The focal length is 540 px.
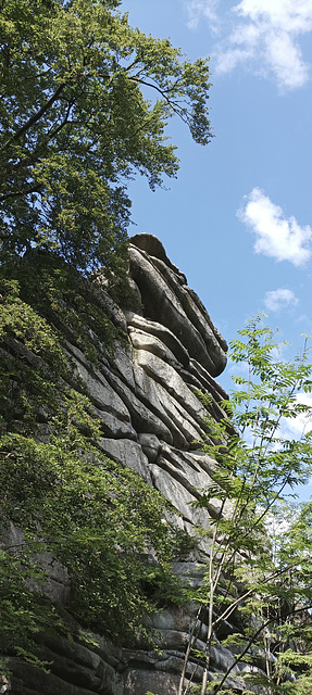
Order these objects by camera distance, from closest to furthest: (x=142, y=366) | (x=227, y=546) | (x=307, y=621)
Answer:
(x=227, y=546) < (x=307, y=621) < (x=142, y=366)

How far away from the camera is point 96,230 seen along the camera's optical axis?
49.9 feet

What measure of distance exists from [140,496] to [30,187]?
9288mm

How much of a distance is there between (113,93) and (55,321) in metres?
7.29

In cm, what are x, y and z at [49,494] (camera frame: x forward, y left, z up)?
(842, 166, -229)

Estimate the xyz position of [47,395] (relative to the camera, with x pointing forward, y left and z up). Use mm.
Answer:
(10938, 2200, -979)

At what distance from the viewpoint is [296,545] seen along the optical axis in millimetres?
8430

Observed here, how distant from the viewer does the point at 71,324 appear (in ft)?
46.7

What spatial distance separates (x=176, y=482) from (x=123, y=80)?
12.4m

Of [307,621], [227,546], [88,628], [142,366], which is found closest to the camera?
[227,546]

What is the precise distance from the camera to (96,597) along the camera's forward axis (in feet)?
27.3

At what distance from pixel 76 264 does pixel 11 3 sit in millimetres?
6632

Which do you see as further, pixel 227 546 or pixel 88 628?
pixel 88 628

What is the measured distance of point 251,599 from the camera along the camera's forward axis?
12.0m

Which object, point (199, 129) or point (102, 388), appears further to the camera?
point (199, 129)

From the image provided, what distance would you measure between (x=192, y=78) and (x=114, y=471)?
14.4 meters

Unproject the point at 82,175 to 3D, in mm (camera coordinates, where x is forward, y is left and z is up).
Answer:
(15344, 2098, 4891)

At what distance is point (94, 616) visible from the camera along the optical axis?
8594 mm

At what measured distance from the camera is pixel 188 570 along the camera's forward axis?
1243 cm

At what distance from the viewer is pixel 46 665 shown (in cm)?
821

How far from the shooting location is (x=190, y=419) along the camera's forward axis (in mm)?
20688

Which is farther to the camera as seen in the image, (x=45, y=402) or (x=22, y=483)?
(x=45, y=402)

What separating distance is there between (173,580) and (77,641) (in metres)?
1.88
